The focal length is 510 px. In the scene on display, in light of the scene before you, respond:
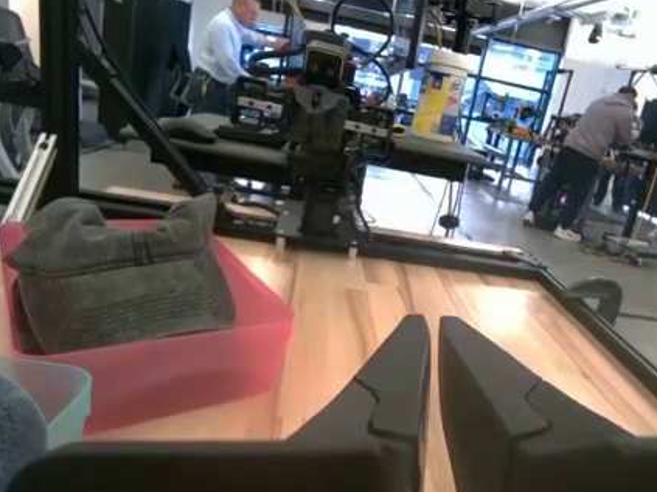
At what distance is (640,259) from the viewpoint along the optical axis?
4318 mm

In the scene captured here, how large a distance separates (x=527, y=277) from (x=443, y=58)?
628mm

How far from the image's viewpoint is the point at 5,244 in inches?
18.29

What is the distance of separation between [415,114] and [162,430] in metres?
1.029

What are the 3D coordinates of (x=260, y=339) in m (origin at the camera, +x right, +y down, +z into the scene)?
(-0.051, 0.072, 0.397)

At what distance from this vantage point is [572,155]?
412.8cm

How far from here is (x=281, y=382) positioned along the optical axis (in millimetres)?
429

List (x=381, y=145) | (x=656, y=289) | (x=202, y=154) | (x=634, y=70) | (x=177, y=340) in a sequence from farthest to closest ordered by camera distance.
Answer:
(x=634, y=70)
(x=656, y=289)
(x=202, y=154)
(x=381, y=145)
(x=177, y=340)

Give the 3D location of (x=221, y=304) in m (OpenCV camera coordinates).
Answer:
(-0.086, 0.048, 0.424)

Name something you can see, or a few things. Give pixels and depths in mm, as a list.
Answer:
- grey hat (121,286): 404 mm
- red bin (232,339): 387 mm

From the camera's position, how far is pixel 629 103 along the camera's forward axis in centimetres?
395.1

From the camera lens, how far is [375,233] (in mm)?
812

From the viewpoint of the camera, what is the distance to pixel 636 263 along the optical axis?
14.043 ft

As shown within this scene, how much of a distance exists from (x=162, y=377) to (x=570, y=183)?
176.57 inches

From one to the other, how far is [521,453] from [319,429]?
0.025 m

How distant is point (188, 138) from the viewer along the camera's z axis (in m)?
1.098

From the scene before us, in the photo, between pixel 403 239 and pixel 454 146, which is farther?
pixel 454 146

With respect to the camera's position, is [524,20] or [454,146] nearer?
[454,146]
